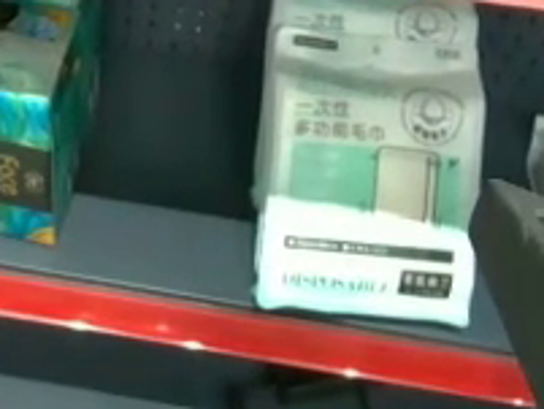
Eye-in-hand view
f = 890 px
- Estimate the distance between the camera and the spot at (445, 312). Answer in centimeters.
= 76.5
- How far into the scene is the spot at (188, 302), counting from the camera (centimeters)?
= 75.2
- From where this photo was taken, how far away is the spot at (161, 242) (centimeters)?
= 78.5
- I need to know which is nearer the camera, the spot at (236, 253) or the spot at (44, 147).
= spot at (44, 147)
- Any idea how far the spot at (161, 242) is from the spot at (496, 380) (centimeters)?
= 30.1
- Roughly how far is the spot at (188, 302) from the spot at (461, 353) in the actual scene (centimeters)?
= 22.6
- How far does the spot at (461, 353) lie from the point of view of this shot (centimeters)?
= 77.1
